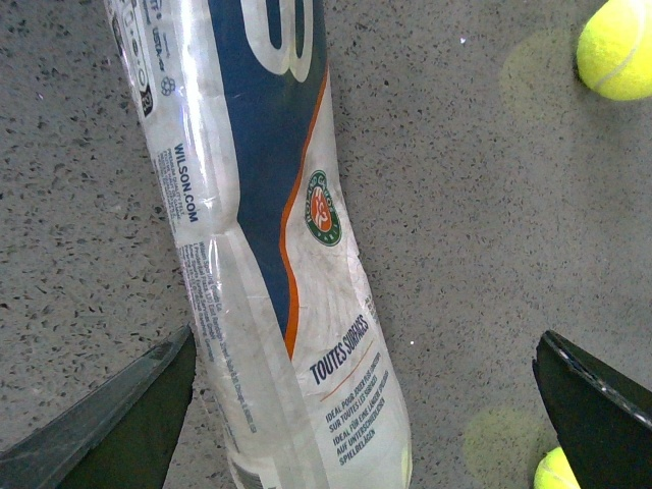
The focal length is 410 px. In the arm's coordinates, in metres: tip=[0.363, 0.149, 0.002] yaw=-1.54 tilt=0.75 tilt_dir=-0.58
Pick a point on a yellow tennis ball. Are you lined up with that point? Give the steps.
Yellow tennis ball: at (614, 46)
Spot straight below the gripper: (317, 329)
Error right in the picture ≈ 0.216 m
Error up in the picture ≈ 0.162 m
Picture right, in the arm's axes = (cos(yaw), sin(yaw)) = (cos(-1.54), sin(-1.54)) = (0.031, -1.000)
Picture up, in the arm's axes = (-sin(yaw), cos(yaw)) = (1.000, 0.031)
Move = error right * picture right + error up * picture up = 0.216 * (0.031, -1.000) + 0.162 * (1.000, 0.031) = (0.169, -0.211) m
New position = tip + move = (0.363, 0.149) + (0.169, -0.211) = (0.532, -0.062) m
Length of the move = sqrt(0.169^2 + (-0.211)^2) = 0.270 m
Lined up (within 0.02 m)? 0.270 >= 0.02, so no
